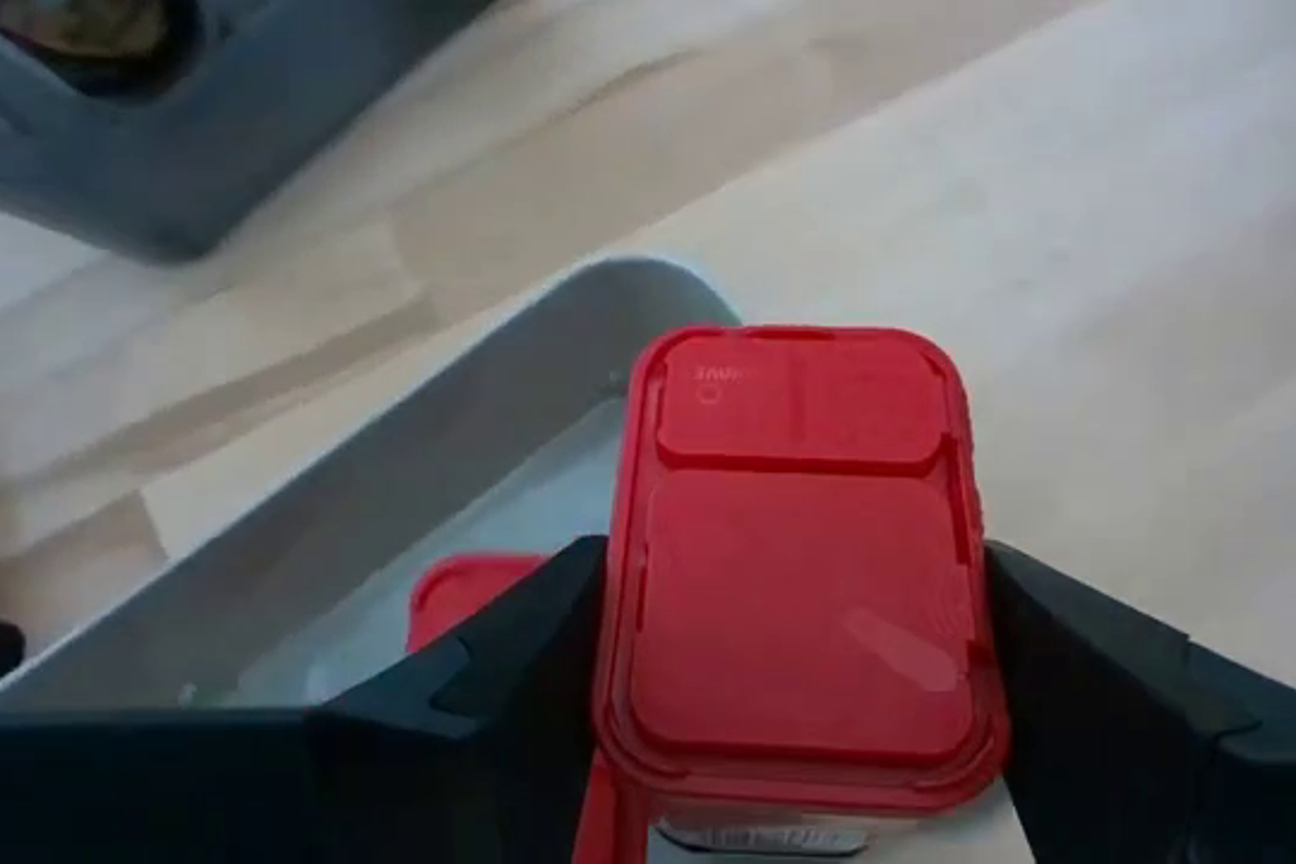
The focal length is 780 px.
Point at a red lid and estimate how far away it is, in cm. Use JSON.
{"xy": [800, 682], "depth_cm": 8.6}
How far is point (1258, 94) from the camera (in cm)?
25.6
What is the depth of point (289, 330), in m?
0.253
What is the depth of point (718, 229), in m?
0.254
